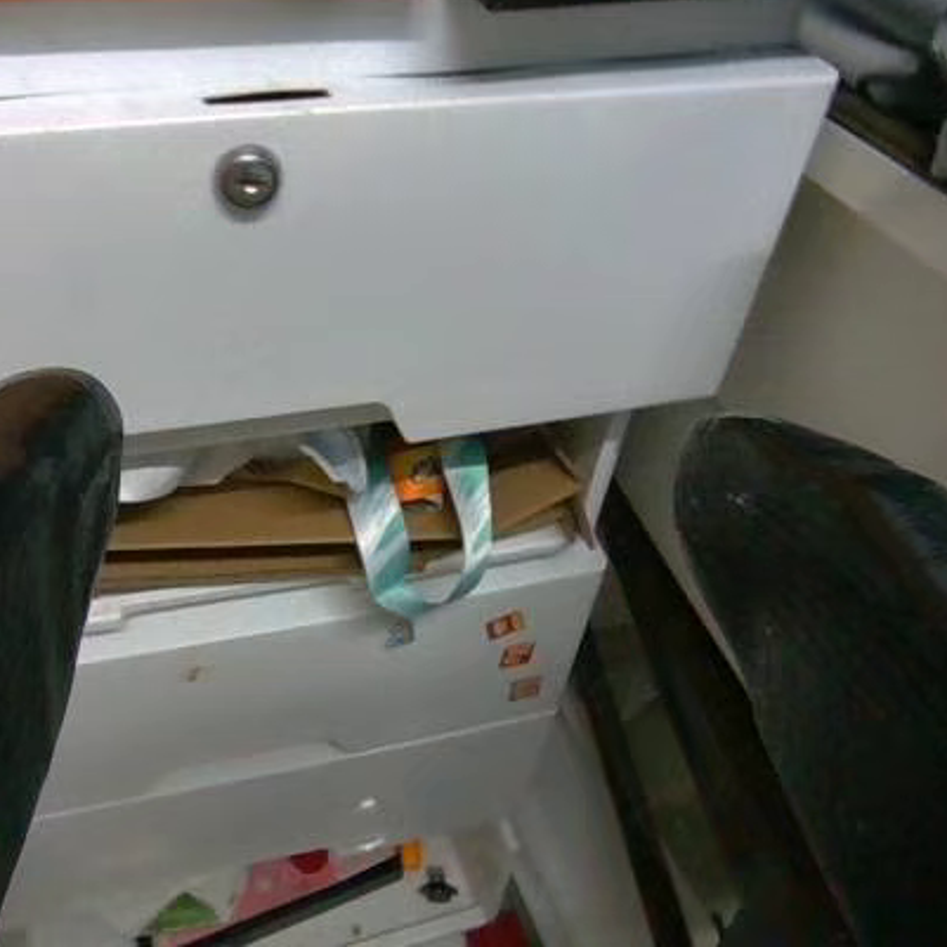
With the gripper opened to 1.9 in, will the round lock at (x=246, y=178) fit between the fingers? Yes or no? Answer: yes
